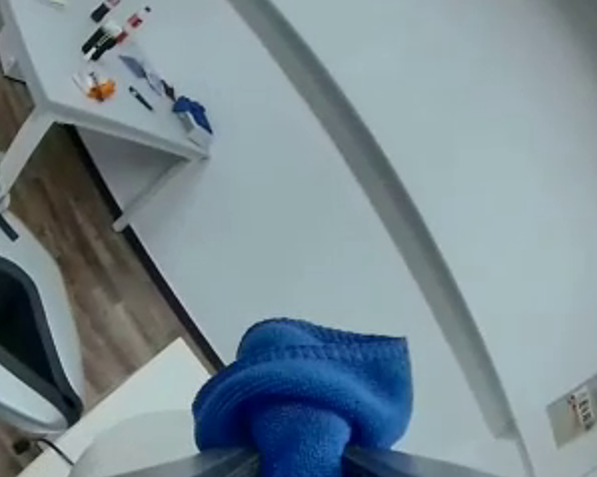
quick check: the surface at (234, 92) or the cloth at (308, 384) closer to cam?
cloth at (308, 384)
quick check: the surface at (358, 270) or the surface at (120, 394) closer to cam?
surface at (120, 394)
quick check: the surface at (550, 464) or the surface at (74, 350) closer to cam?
surface at (74, 350)
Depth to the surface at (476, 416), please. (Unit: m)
1.47
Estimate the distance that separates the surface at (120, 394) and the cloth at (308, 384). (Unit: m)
0.47
